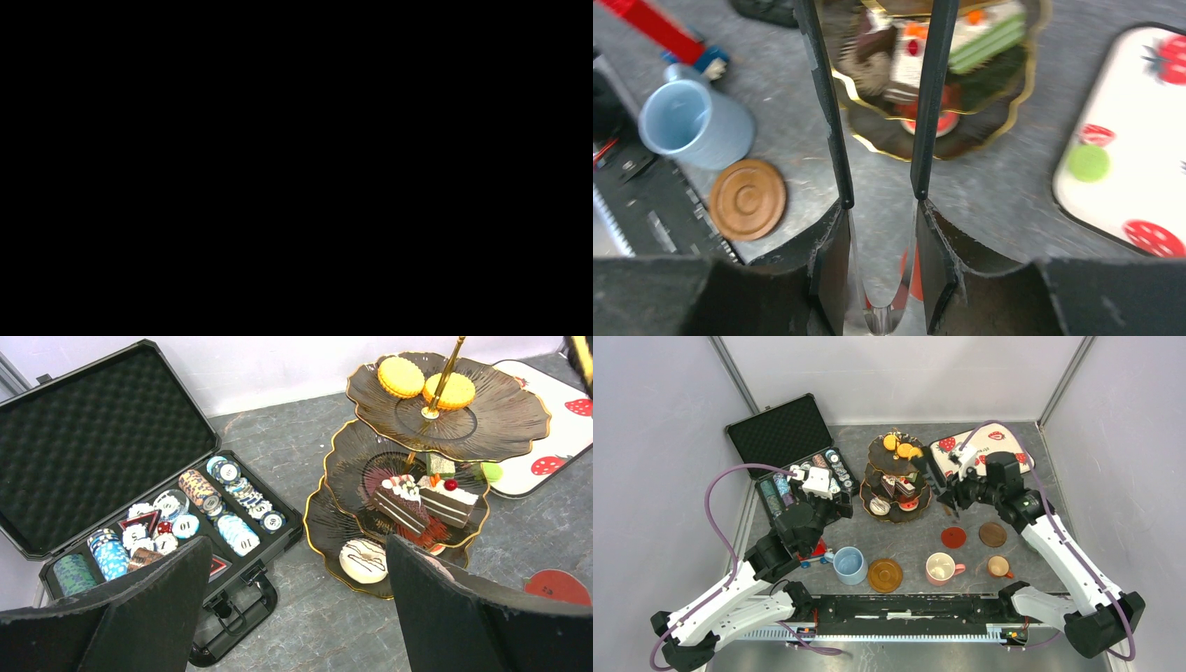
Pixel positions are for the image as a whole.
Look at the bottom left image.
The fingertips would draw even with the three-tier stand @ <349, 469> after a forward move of 19 cm.
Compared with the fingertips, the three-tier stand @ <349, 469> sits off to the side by 6 cm right.
